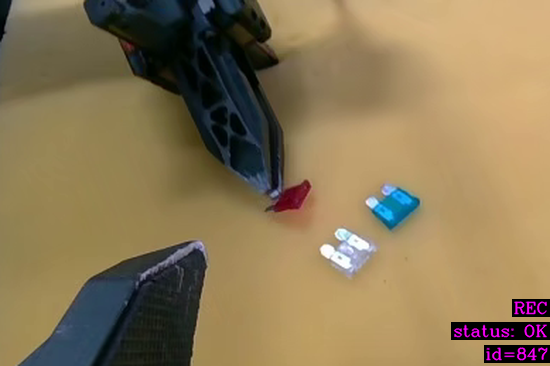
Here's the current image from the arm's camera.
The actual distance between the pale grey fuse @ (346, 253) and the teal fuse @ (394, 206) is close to three centimetres.
